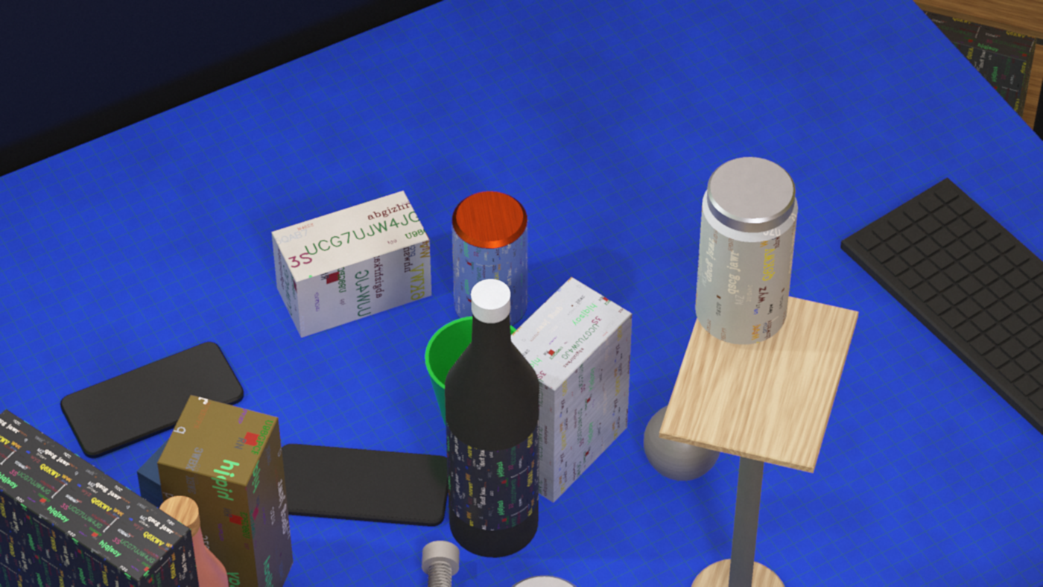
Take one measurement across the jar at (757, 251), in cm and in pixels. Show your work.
Physical span ≈ 6.8 cm
Edge pixels: (700, 246), (792, 255)
Apparent span = √((792 - 700)² + (255 - 246)²) = 92 px
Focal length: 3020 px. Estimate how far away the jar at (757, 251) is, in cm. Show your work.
Depth = focal length × physical span / apparent span = 3020 × 6.8 / 92 = 223.2 cm
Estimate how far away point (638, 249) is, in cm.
275.7
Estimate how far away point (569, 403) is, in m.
2.493
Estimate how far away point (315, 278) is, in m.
2.638
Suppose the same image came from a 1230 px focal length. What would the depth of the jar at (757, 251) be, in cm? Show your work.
Depth = focal length × physical span / apparent span = 1230 × 6.8 / 92 = 90.9 cm
